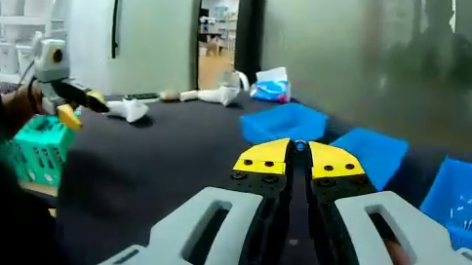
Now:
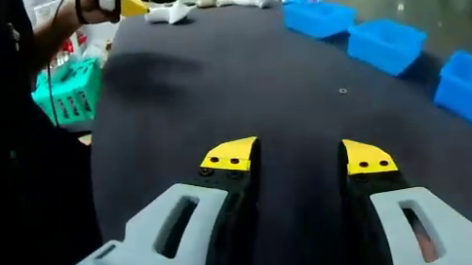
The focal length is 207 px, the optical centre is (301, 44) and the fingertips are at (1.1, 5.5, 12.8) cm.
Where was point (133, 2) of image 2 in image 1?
[66, 113]
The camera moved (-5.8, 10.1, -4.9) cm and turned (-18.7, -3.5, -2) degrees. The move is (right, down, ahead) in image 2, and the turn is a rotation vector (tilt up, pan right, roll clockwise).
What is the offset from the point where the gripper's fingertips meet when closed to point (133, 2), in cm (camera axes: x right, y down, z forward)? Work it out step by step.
In image 1: (66, 113)
Lens distortion: too large to triangulate
Estimated depth ~ 20.2 cm
Right of the camera ~ -22.2 cm
Down from the camera ~ -5.5 cm
Offset = (right, down, depth) - fingertips = (-22.2, -5.5, 20.2) - (1.1, 5.5, 12.8) = (-23.3, -11.0, 7.4) cm
Is that point where the fingertips would close? no
